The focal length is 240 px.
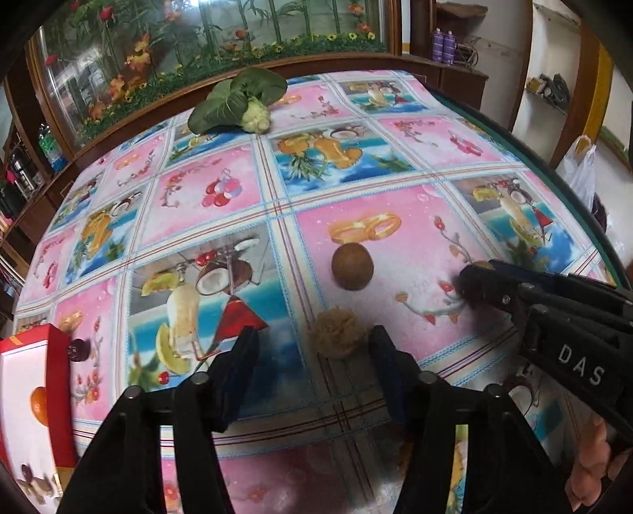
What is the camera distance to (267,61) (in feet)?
2.64

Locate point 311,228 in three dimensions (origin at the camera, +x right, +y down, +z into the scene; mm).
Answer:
(-2, -27, 170)

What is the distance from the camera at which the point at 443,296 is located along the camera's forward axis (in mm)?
134

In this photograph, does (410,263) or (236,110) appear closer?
(410,263)

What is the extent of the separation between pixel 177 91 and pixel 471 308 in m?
1.26

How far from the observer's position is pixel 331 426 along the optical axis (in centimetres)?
10.1

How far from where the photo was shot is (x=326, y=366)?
0.12 metres

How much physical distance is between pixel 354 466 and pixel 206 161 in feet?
1.03

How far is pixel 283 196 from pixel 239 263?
0.07m

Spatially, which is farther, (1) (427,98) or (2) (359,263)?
(1) (427,98)

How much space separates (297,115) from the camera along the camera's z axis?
0.30 metres

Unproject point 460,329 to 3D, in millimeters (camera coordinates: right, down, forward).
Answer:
(85, 36, 121)

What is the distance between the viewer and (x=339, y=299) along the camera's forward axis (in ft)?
0.46

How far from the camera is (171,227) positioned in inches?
7.50

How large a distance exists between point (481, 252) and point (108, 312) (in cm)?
29.7

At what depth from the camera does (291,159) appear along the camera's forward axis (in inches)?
8.96

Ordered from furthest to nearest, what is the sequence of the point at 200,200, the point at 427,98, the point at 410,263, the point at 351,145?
the point at 427,98
the point at 351,145
the point at 200,200
the point at 410,263
